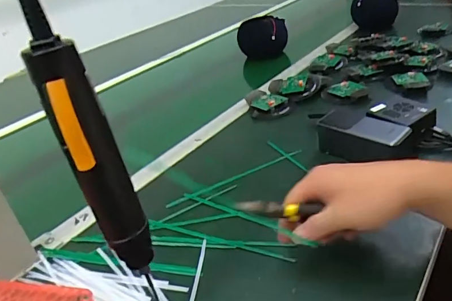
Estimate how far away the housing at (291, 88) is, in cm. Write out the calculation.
Edge pixels: (270, 93), (321, 80)
Physical span: about 10.7 cm
Apparent span = sqrt((321 - 270)^2 + (93 - 80)^2) = 53 px
Focal length: about 390 px
Distance = focal length * physical span / apparent span = 390 * 10.7 / 53 = 78.7 cm
